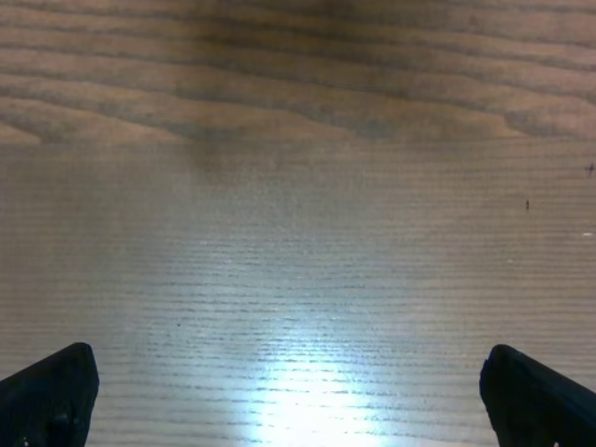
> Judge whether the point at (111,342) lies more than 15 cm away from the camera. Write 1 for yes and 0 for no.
1
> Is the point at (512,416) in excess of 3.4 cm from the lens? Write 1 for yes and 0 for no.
1
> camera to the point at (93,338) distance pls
21.7 cm
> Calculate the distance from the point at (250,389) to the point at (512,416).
16.6 cm
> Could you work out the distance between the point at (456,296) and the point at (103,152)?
20.2 cm
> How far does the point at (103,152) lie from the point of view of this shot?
20.4 cm
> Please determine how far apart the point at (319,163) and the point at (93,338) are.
15.5 cm
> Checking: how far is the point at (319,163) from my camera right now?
20.9 cm
